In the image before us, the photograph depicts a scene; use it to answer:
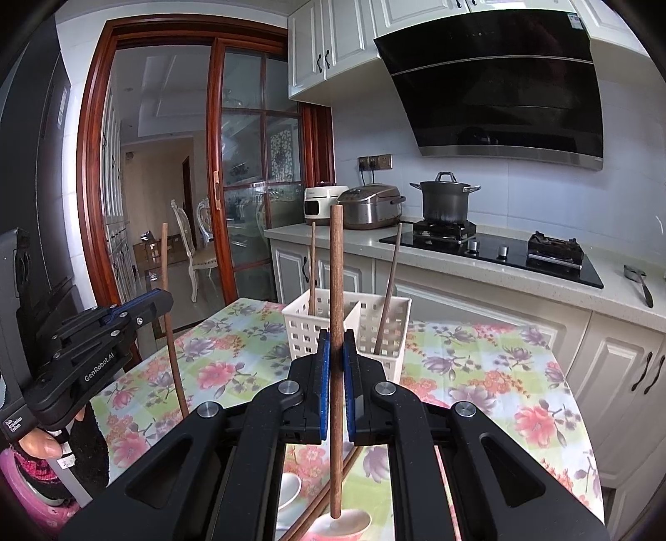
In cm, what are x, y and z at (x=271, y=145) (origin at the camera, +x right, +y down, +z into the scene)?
(-41.6, -85.9, 150.7)

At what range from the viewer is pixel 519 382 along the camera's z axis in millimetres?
322

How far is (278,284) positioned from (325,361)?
144.9cm

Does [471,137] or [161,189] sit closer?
[471,137]

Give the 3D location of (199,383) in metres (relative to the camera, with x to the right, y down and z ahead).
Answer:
(-0.237, 0.189, 0.376)

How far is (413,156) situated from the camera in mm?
1256

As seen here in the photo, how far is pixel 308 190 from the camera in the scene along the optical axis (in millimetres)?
1400

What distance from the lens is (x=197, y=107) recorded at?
10.759ft

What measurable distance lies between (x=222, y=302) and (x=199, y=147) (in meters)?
3.50

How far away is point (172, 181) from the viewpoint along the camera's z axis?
176.45 inches

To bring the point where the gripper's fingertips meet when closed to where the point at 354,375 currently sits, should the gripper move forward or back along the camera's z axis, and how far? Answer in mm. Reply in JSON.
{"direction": "back", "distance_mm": 44}

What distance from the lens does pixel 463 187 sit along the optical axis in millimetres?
824

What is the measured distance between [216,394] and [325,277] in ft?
2.75

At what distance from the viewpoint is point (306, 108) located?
1.53 meters

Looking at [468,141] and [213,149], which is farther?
[213,149]

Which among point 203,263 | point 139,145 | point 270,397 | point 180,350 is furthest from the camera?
point 139,145

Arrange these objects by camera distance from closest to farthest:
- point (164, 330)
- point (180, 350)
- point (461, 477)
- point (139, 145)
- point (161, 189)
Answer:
point (461, 477)
point (180, 350)
point (164, 330)
point (139, 145)
point (161, 189)

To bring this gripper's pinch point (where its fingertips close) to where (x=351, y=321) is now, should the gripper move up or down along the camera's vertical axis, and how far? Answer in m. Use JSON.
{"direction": "down", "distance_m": 0.023}

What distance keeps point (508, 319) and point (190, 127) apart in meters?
5.21

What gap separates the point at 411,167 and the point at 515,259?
0.86 metres

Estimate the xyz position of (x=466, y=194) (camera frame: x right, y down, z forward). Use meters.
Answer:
(0.501, -0.306, 0.851)

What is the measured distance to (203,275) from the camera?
332.8 cm

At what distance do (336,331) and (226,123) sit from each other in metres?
1.61

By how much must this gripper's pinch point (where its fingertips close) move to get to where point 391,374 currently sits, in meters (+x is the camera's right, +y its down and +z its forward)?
(0.066, 0.081, 0.154)

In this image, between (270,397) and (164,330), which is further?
(164,330)

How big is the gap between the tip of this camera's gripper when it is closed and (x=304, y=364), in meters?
0.04

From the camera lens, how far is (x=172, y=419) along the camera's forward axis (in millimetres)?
289
